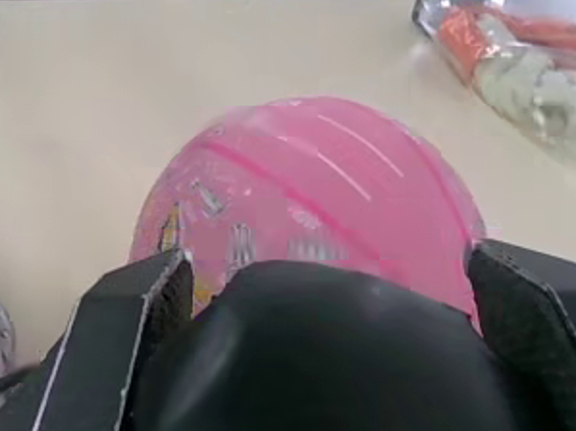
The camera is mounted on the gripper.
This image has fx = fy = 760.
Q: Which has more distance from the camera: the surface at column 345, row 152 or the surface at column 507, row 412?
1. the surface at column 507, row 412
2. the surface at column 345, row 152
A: 2
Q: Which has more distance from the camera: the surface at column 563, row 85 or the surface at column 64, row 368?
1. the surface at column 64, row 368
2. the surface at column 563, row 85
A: 2
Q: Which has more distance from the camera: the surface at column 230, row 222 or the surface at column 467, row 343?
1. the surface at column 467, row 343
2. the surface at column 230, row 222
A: 2
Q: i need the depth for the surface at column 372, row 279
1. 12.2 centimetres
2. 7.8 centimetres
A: 2
